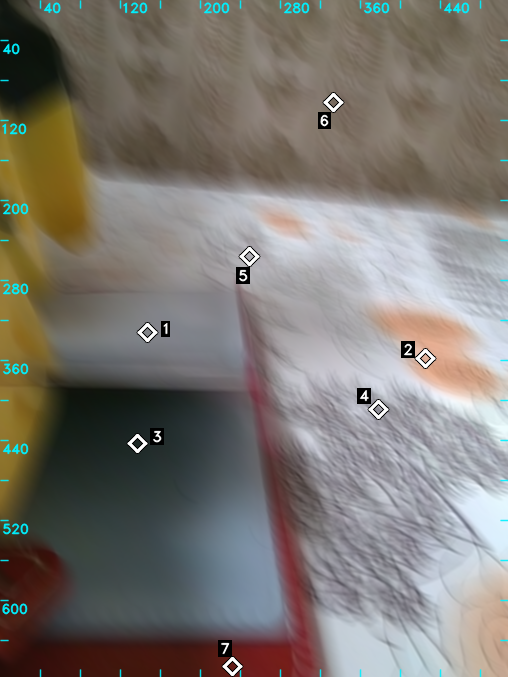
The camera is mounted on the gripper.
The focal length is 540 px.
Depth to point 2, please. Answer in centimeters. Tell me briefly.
Point 2 sits about 17.9 centimeters away.

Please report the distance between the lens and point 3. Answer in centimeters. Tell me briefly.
Close to 10.8 centimeters.

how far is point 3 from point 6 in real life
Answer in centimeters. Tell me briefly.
I'd say 55.2 centimeters.

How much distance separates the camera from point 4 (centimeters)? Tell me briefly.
I'd say 14.3 centimeters.

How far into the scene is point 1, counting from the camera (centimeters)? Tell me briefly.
It's roughly 14.0 centimeters from the lens.

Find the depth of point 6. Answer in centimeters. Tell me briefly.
57.8 centimeters, roughly.

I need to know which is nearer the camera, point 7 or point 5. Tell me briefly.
Point 7, by the look of it.

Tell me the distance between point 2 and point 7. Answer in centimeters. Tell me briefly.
Roughly 13.3 centimeters in a straight line.

